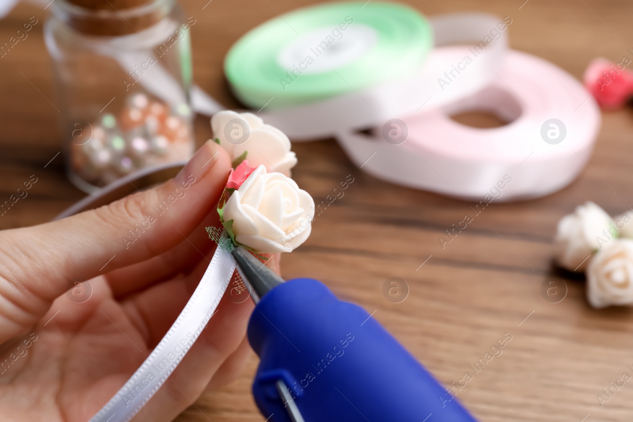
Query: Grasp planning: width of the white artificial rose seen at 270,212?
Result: I'd say 0.023 meters.
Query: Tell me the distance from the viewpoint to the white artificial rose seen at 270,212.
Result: Looks like 0.238 meters.
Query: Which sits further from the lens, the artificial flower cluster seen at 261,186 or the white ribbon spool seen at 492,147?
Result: The white ribbon spool sits farther back.
